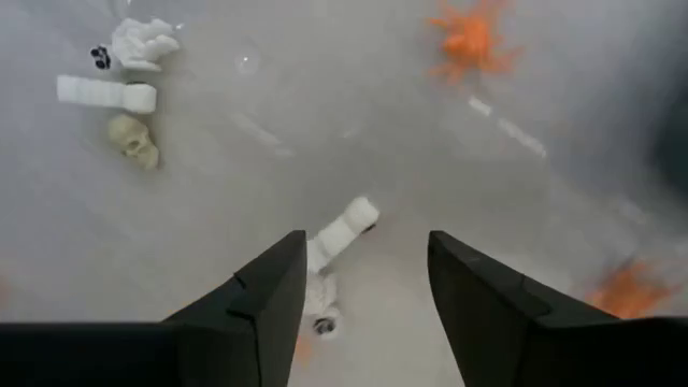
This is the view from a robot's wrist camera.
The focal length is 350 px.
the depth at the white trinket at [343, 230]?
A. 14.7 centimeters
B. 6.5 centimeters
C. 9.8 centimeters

A. 14.7 centimeters

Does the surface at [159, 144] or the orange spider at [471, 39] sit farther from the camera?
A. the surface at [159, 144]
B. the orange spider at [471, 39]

A. the surface at [159, 144]

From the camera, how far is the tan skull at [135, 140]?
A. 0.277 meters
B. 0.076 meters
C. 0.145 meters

C. 0.145 meters

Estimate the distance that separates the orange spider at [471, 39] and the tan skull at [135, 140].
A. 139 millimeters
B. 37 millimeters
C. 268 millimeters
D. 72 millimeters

A. 139 millimeters

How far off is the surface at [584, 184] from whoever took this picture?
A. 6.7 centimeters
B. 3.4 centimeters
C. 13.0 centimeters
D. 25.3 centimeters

C. 13.0 centimeters

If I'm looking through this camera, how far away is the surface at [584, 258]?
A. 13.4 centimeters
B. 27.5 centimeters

A. 13.4 centimeters

